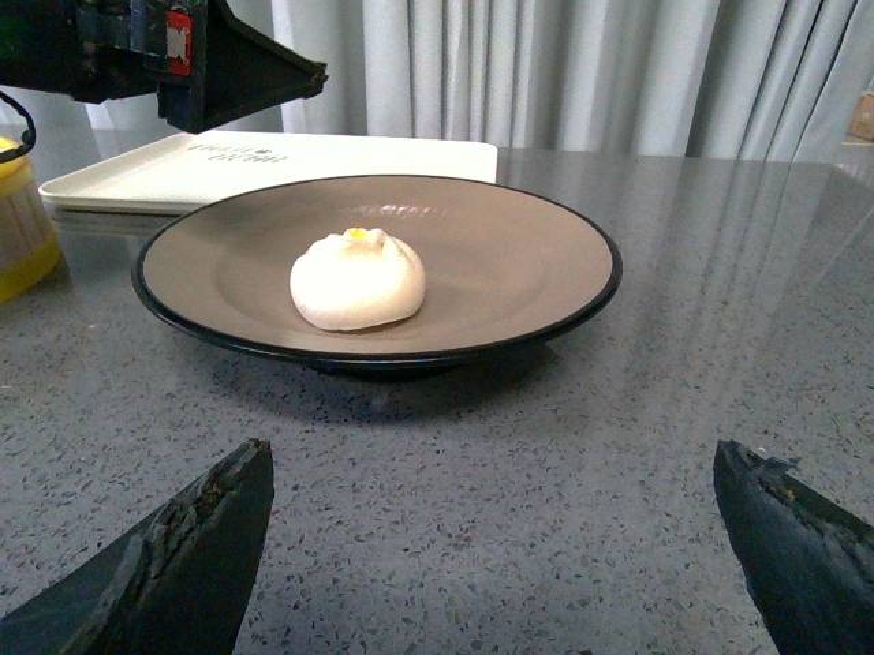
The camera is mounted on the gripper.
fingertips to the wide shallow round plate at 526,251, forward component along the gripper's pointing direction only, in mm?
199
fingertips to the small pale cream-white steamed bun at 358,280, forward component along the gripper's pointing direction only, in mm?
124
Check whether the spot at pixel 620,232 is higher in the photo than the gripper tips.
yes
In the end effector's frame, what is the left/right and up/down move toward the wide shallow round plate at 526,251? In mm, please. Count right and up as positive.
(+39, -38)
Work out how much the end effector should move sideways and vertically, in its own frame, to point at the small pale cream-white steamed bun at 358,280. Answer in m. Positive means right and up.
(-0.040, -0.021)
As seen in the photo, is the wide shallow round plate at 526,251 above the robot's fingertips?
yes
